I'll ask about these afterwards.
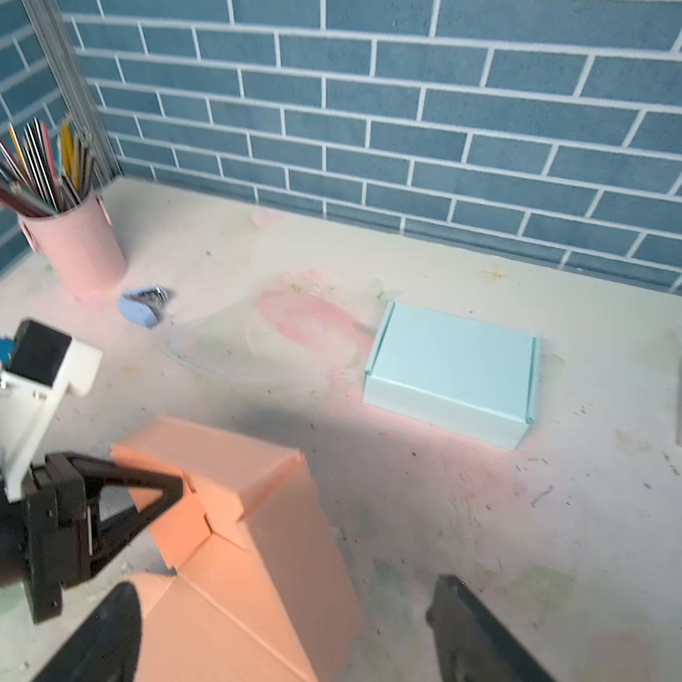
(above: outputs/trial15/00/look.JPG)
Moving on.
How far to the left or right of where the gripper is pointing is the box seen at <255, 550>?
left 0.3 in
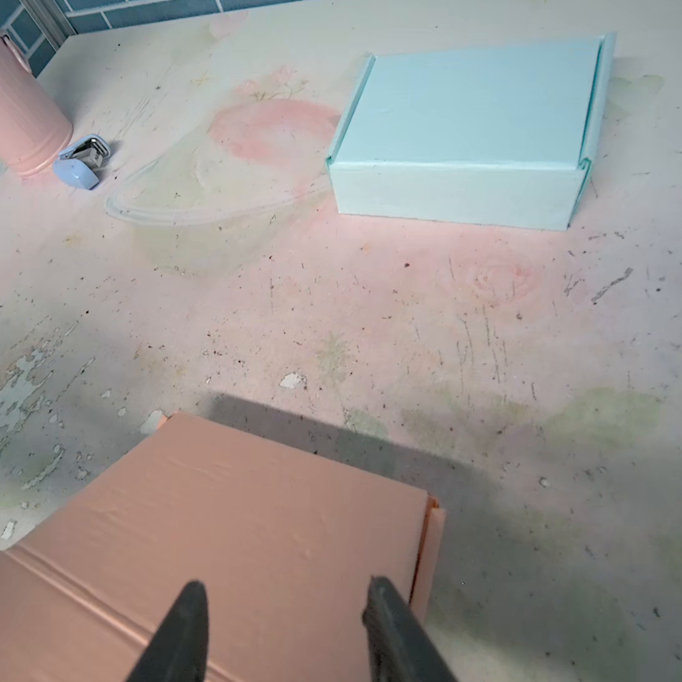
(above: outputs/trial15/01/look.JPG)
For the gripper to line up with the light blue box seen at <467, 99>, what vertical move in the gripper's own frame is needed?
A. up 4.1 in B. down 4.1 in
A
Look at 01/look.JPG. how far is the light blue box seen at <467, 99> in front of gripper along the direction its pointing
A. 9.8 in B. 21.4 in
A
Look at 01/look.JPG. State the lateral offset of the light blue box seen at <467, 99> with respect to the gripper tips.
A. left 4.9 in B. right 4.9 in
B
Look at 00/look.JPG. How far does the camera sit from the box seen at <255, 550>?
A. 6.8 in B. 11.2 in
A
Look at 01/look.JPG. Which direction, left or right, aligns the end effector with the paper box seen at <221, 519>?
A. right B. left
B
